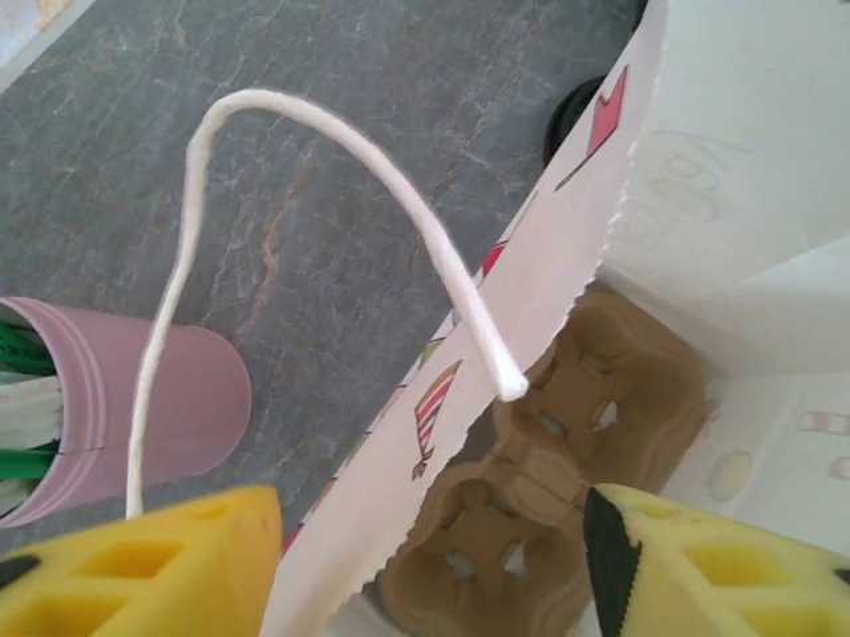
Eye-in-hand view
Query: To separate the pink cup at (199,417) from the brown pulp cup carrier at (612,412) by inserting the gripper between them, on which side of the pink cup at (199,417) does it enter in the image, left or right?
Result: Right.
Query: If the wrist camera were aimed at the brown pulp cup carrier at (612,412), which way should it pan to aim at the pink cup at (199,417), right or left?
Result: Left.
